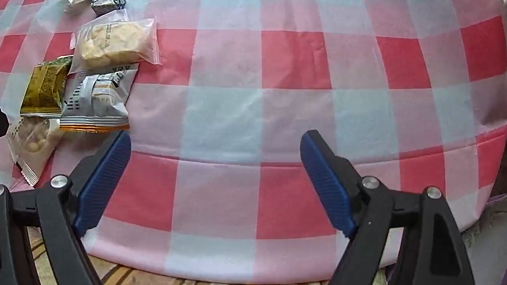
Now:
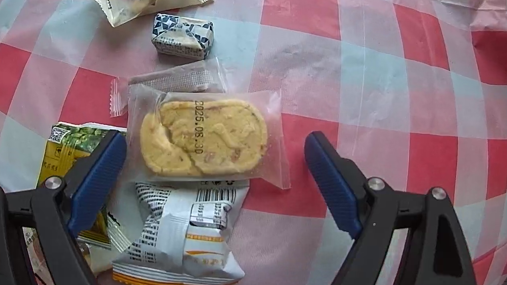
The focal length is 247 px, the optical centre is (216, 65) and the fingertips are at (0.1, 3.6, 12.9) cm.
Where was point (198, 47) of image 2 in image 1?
[113, 4]
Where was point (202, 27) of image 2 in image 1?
out of view
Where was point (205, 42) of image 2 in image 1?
[117, 0]
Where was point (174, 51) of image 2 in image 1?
[102, 9]
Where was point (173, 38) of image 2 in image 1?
[101, 2]
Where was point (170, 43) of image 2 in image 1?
[99, 5]
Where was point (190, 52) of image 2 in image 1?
[110, 8]
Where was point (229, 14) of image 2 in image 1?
out of view
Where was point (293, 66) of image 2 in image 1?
[169, 4]
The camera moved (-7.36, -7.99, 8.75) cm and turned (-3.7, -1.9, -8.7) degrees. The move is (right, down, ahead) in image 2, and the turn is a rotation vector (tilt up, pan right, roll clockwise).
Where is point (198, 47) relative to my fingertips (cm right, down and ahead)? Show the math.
Match in image 1: (113, 4)
Lens distortion: too large to triangulate
Estimated depth: about 13.6 cm
Right of the camera = (x - centre x) * depth / focal length = (198 - 216) * 13.6 / 247 = -1.0 cm
Down from the camera = (y - centre y) * depth / focal length = (47 - 65) * 13.6 / 247 = -1.0 cm
From the fingertips = (right, down, depth) - fingertips = (-1.0, -1.0, 13.6) - (0.1, 3.6, 12.9) = (-1.1, -4.6, 0.7) cm
If I closed now, would that point be between the fingertips? no
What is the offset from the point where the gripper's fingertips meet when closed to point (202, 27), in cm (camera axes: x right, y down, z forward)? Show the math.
Match in image 1: out of view, so can't triangulate
Estimated depth: about 14.1 cm
Right of the camera = (x - centre x) * depth / focal length = (202 - 216) * 14.1 / 247 = -0.8 cm
Down from the camera = (y - centre y) * depth / focal length = (27 - 65) * 14.1 / 247 = -2.2 cm
From the fingertips = (right, down, depth) - fingertips = (-0.8, -2.2, 14.1) - (0.1, 3.6, 12.9) = (-0.9, -5.8, 1.2) cm
If I closed now, would that point be between the fingertips? no
